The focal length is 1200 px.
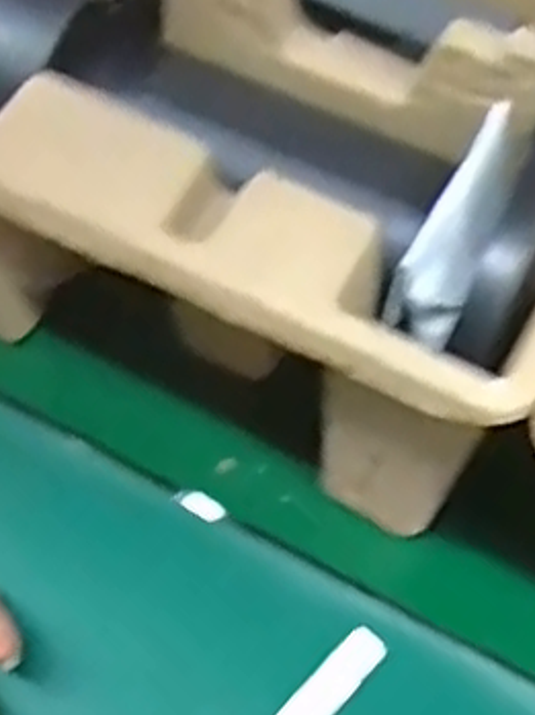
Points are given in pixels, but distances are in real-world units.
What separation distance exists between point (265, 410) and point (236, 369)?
0.017 m

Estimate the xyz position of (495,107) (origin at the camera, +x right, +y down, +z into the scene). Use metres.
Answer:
(0.057, -0.063, 0.308)

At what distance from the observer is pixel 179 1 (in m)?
0.332

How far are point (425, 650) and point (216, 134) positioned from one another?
6.29 inches

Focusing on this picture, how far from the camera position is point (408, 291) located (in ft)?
0.941

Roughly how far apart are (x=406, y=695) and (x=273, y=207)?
0.155m

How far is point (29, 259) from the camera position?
34.6 cm

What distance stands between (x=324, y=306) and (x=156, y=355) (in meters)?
0.127

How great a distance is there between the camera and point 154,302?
0.366 m

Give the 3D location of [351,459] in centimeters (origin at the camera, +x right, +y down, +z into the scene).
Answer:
(2.3, 2.9, 33.0)

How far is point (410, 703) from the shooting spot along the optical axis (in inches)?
13.58

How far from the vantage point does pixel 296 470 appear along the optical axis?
36.7 cm

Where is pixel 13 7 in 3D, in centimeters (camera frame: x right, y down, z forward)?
(-6.5, -9.0, 31.5)

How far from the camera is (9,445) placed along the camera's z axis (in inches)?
14.05

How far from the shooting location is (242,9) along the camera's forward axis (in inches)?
12.99

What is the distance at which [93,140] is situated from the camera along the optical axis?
0.284 meters
